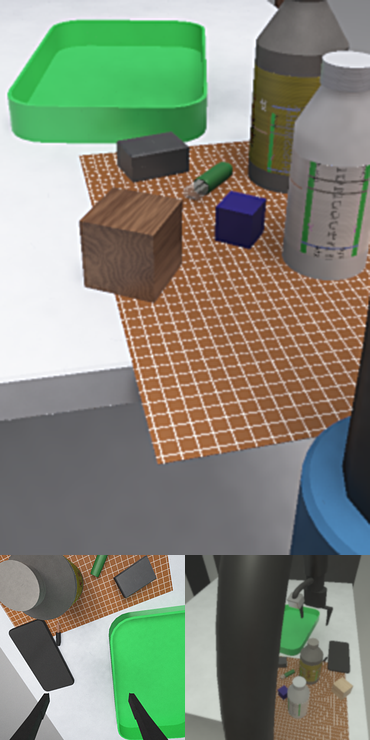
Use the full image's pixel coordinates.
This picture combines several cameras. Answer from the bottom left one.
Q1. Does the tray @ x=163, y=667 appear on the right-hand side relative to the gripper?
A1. yes

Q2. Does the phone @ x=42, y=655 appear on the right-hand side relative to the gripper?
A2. no

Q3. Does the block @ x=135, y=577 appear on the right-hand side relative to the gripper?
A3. yes

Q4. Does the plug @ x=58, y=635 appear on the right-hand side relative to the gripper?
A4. no

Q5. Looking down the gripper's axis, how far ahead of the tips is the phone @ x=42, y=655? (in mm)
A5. 130mm

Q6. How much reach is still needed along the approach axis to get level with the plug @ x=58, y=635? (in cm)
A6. 12.5cm

